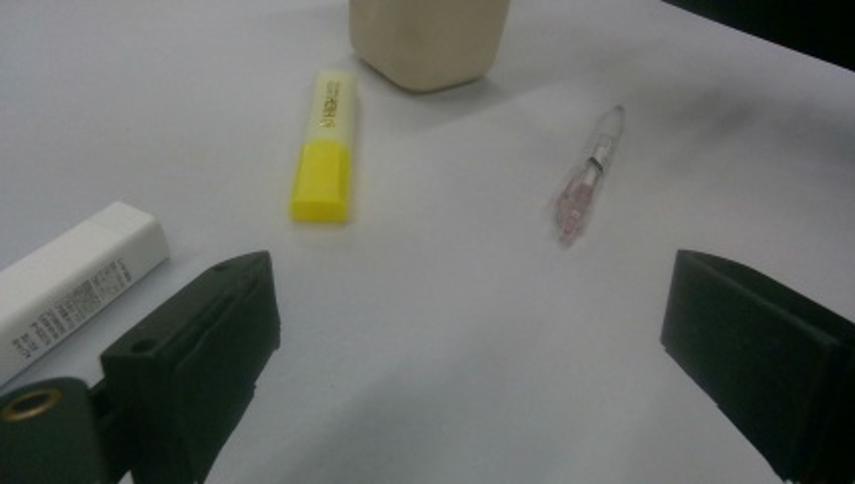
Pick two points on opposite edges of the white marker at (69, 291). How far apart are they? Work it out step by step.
Actual size ≈ 2.6 cm
Edges: (37, 249), (90, 318)
Size in the image = sqrt((90 - 37)^2 + (318 - 249)^2) = 87 px
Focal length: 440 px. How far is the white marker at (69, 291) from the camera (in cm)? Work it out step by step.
Distance from the camera = focal length * actual size / size in the image = 440 * 2.6 / 87 = 13.1 cm
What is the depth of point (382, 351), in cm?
15.1
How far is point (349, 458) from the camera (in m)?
0.126
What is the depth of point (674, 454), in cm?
14.0
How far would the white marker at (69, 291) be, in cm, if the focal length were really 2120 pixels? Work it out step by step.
Distance from the camera = focal length * actual size / size in the image = 2120 * 2.6 / 87 = 63.4 cm
